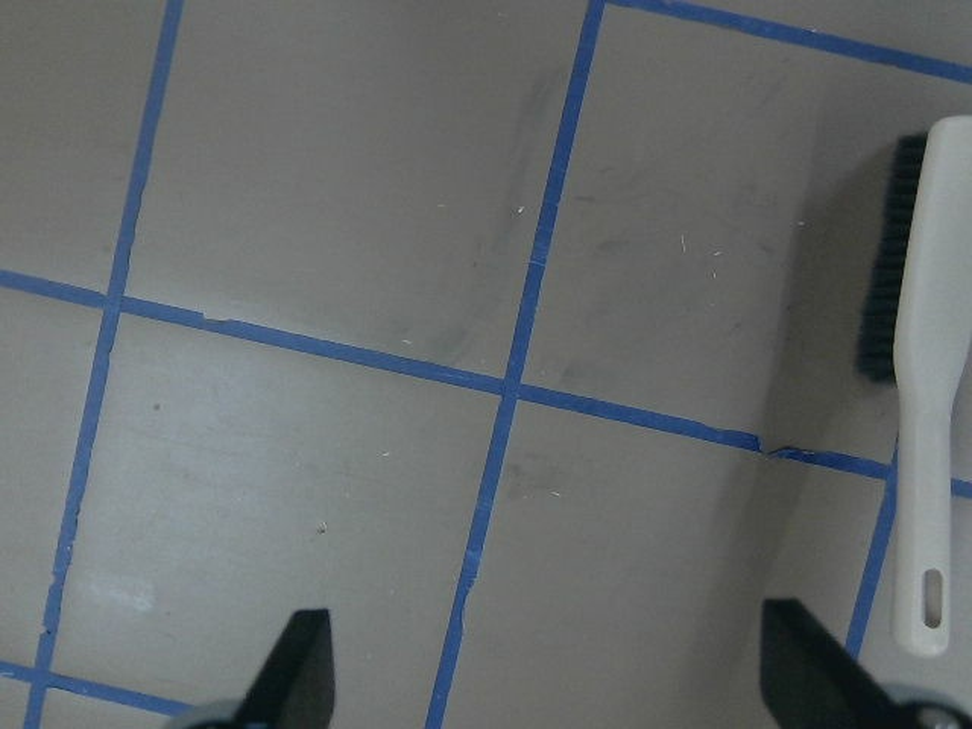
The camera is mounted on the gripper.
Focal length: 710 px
The handle appears at a camera distance of 13.5 in.
Laterally, the handle lies away from the gripper tips by 7.8 in right.
